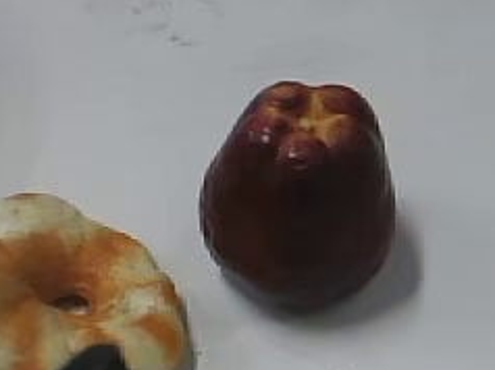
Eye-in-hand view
In reality, the apple is 3 inches wide.
By my estimate, the apple is 13 inches from the camera.
